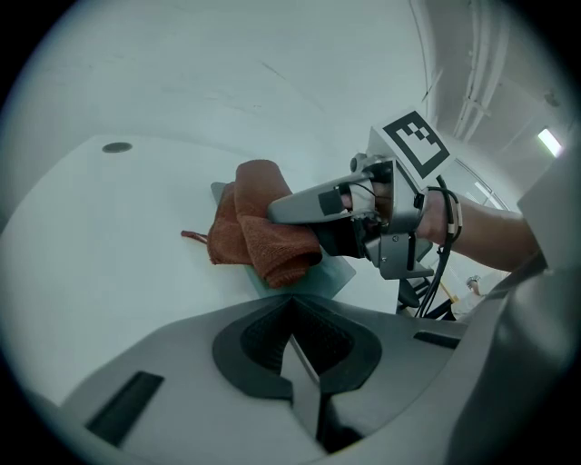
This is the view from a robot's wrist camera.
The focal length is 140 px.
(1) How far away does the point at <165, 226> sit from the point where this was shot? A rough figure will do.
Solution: 5 in
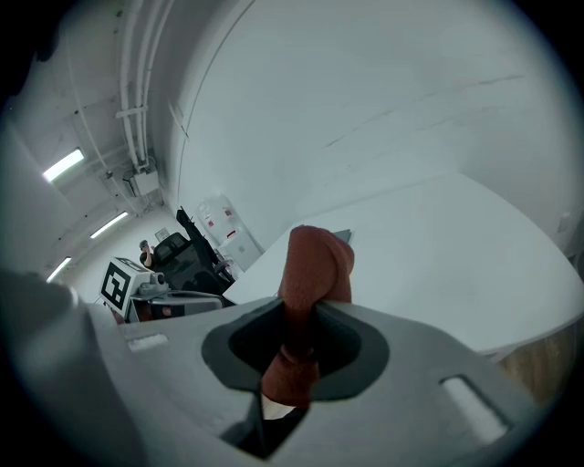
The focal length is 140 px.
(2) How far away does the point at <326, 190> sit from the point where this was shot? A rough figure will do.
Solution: 29 in
